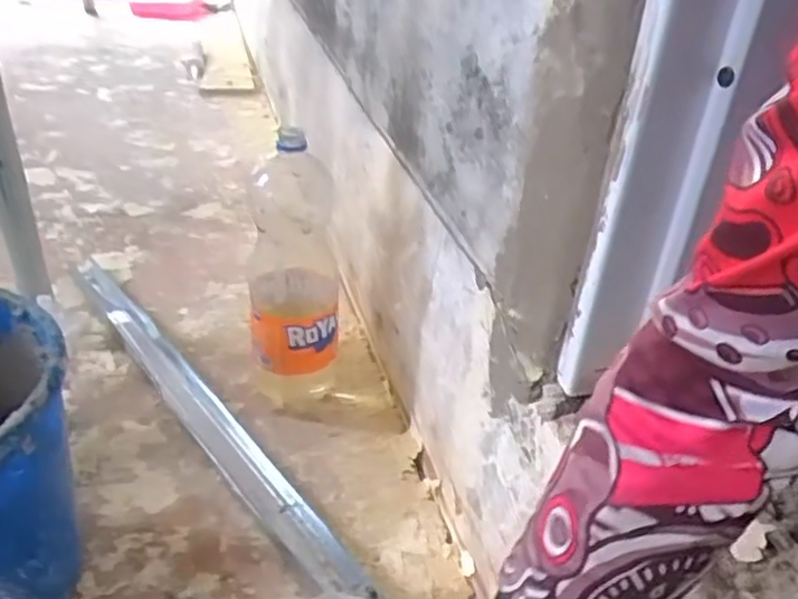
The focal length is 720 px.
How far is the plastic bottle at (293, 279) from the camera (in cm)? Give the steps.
Opposite edges: (293, 126), (293, 399)
Actual size: about 30.7 cm
Size in the image = 399 - 126 = 273 px
Depth = focal length * actual size / size in the image = 720 * 30.7 / 273 = 81.0 cm
